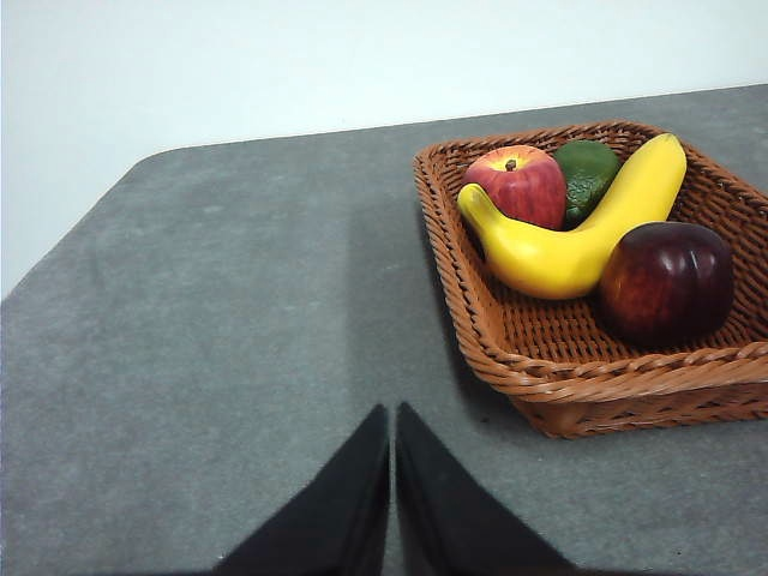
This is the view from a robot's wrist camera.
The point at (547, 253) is 2.1 in above the table.
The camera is 8.1 in above the table.
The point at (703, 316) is 1.5 in above the table.
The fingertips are 4.5 in off the table.
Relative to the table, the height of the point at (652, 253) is 2.6 in.
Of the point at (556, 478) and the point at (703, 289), the point at (703, 289) is higher.
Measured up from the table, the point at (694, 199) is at 1.6 in.
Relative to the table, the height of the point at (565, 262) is 1.9 in.
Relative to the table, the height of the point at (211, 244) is 0.0 in.
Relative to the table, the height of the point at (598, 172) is 2.2 in.
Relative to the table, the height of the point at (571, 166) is 2.4 in.
